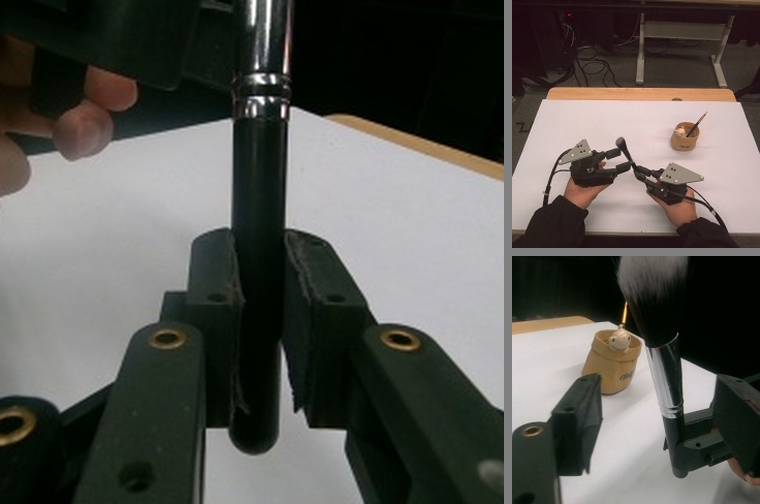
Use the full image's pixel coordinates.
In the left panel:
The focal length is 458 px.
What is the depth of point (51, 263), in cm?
28.8
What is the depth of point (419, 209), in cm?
35.7
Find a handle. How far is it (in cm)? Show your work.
Location: (257, 190)
Edge pixels: (232, 225), (285, 227)
Apparent size = sqrt((285 - 232)^2 + (227 - 225)^2) = 53 px
Actual size ≈ 1.0 cm
Distance from the camera = focal length * actual size / apparent size = 458 * 1.0 / 53 = 8.6 cm
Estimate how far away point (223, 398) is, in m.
0.071
